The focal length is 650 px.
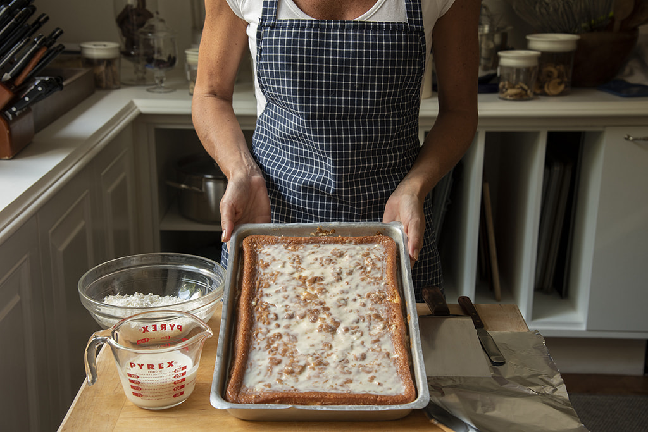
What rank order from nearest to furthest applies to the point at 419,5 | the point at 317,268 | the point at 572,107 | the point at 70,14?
the point at 317,268 → the point at 419,5 → the point at 572,107 → the point at 70,14

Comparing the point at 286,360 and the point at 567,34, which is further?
the point at 567,34

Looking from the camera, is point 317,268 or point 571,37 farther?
point 571,37

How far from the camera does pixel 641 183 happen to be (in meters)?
2.01

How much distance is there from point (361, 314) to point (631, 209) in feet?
5.03

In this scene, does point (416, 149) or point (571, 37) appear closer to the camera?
point (416, 149)

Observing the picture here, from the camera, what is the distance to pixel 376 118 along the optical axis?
122 cm

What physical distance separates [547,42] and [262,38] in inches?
46.3

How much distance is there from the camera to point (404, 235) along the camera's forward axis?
94 centimetres

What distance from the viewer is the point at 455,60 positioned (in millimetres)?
1230

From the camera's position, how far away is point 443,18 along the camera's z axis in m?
1.18

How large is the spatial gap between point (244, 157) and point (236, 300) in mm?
421

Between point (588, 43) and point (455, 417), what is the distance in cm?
169

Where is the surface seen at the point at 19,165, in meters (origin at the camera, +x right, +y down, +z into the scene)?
(-0.65, -0.11, 1.40)

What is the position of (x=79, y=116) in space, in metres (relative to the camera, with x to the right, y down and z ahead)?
(-0.69, -0.28, 1.83)

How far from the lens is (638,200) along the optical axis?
79.8 inches

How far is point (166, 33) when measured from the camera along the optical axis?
86.3 inches

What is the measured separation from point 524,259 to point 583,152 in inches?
15.3

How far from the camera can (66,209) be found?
59.1 inches

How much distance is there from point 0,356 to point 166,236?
124 cm

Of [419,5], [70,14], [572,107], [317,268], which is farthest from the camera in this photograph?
[70,14]

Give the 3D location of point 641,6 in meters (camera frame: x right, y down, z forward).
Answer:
(1.02, -0.67, 2.09)

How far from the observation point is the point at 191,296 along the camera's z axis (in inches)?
39.3
